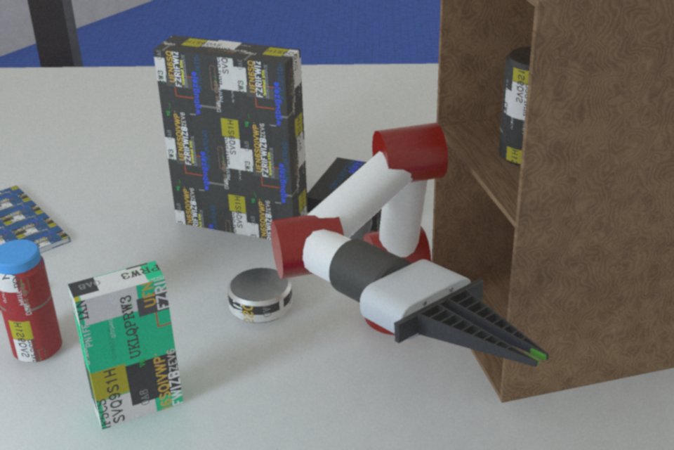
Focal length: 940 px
### Okay, the can at x=259, y=295 versus the box at x=127, y=343: which one's closer to the camera? Tell me briefly.
The box, I think.

### What's the depth to the jar at x=27, y=302? No need to be exact. Answer in a sentence.
That's 111 centimeters.

### Say whether the spot at pixel x=537, y=108 is located less than 65 centimeters from the camera that shot this. Reply YES or NO.
NO

### The spot at pixel x=269, y=110 — depth? No need to be exact. Answer in a sentence.
I'd estimate 128 centimeters.

### Where along the depth axis is the spot at pixel x=661, y=203, counting from the camera? No need to be exact. Tell me briefly.
Approximately 99 centimeters.

### Work out how far the spot at pixel x=243, y=273 is from the camera's viewpoint. No need to be exact. Tell me briefly.
About 126 centimeters.

